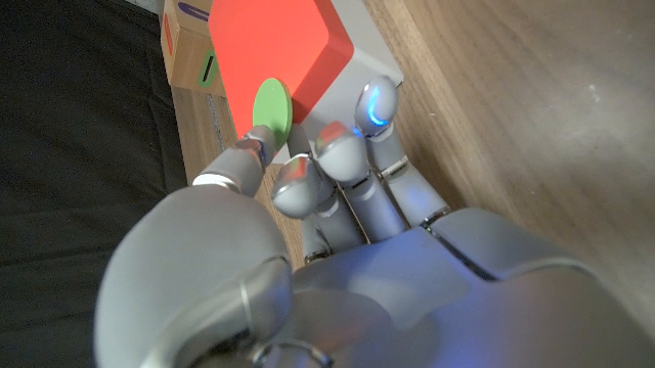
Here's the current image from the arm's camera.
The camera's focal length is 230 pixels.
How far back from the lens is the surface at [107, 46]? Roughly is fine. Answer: Approximately 66 cm.
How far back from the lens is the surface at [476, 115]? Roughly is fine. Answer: Approximately 14 cm.
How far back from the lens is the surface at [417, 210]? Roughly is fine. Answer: Approximately 9 cm.
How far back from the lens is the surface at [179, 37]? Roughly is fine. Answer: Approximately 30 cm.
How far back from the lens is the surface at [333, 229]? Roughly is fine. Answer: Approximately 10 cm.
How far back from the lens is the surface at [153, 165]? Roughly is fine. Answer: Approximately 61 cm.
